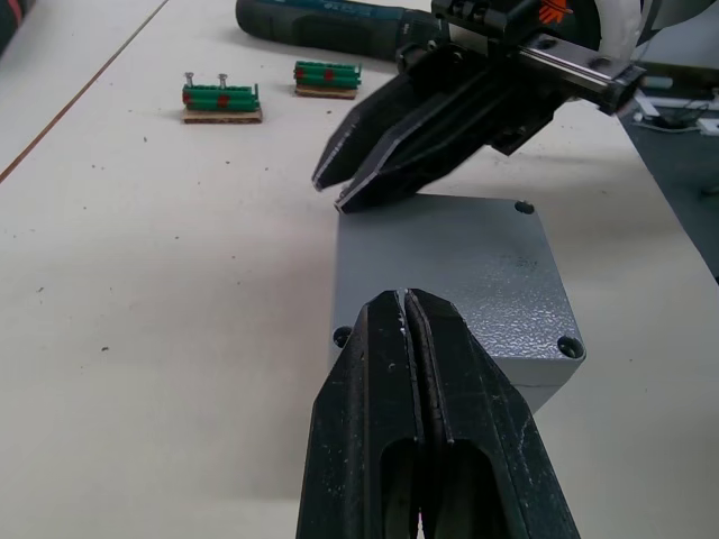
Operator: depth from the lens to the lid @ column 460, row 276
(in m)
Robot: 0.135 metres.
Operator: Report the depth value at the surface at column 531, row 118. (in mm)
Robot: 158 millimetres.
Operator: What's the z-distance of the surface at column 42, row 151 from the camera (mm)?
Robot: 250 millimetres.
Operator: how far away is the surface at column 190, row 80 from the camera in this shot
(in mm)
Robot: 273 millimetres.
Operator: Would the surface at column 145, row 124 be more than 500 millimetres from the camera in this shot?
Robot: No.
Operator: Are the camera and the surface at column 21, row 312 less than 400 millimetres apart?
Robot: Yes.
